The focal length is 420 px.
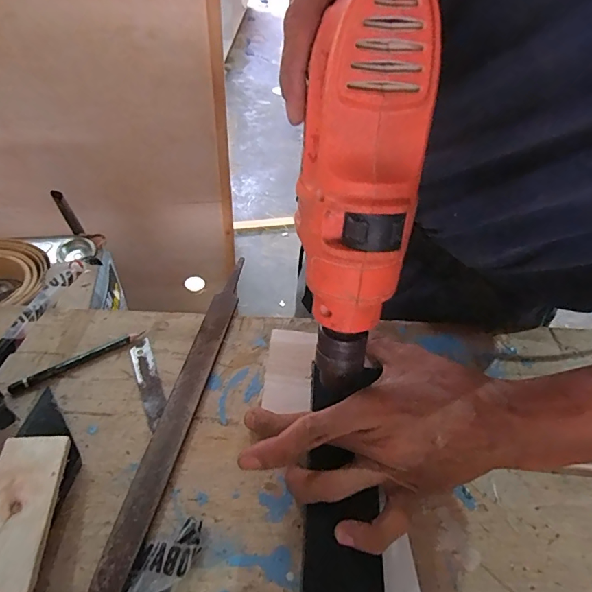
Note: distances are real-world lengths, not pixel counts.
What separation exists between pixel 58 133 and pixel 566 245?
1041 mm

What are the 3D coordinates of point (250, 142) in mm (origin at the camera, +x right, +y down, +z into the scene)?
(-250, -826, 2282)

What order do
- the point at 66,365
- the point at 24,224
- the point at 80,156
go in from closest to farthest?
the point at 66,365, the point at 80,156, the point at 24,224

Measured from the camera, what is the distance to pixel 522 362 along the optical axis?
1.204 feet

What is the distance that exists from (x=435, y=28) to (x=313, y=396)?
237 mm

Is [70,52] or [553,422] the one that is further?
[70,52]

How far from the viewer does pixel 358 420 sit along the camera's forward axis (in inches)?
9.98

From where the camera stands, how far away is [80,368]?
34.1 cm

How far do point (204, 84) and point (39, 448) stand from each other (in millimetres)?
842

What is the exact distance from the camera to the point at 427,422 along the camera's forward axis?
0.258 meters

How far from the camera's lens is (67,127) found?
950 millimetres

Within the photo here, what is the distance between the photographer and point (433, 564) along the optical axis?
25.6 centimetres

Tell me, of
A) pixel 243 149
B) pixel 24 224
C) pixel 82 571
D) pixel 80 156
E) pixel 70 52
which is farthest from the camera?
pixel 243 149

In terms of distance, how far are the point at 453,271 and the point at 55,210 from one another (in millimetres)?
1051

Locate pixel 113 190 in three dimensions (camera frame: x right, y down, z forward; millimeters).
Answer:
(-445, -257, 1017)

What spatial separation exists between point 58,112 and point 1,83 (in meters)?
0.114

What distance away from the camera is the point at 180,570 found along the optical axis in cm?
23.8

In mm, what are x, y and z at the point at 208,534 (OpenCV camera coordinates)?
(-56, 150, 261)

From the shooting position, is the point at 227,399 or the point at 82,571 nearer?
the point at 82,571

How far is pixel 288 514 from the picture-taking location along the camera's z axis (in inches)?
10.73

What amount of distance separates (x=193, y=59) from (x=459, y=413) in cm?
89.0

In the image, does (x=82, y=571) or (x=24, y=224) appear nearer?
(x=82, y=571)

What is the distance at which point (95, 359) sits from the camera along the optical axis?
1.139 ft
